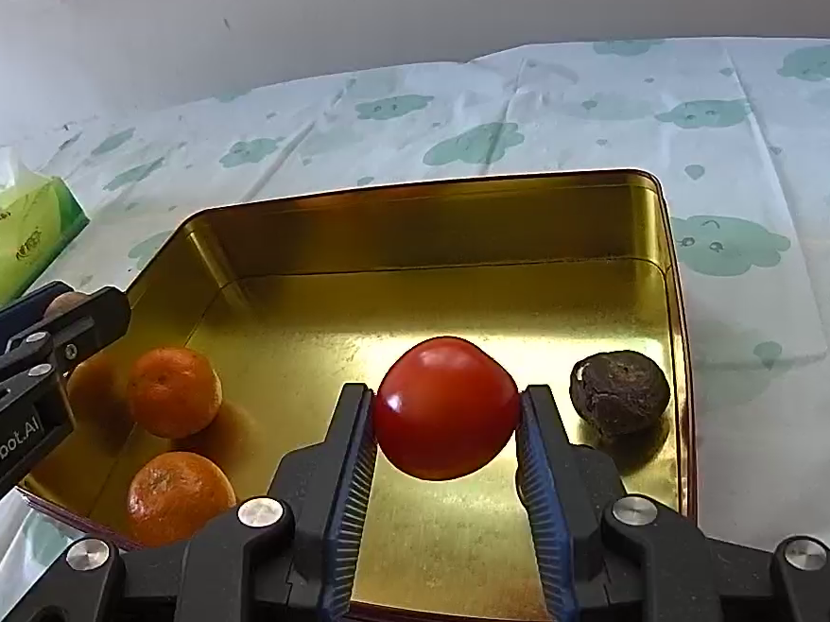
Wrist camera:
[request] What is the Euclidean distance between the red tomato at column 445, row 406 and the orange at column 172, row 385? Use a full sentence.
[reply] As the crow flies, the red tomato at column 445, row 406 to the orange at column 172, row 385 is 0.158 meters.
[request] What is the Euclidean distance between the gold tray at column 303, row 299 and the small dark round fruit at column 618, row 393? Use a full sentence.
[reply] As the crow flies, the gold tray at column 303, row 299 to the small dark round fruit at column 618, row 393 is 0.171 meters.
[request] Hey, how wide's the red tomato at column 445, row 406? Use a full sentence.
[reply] A grasp on the red tomato at column 445, row 406 requires a jaw opening of about 0.027 meters.
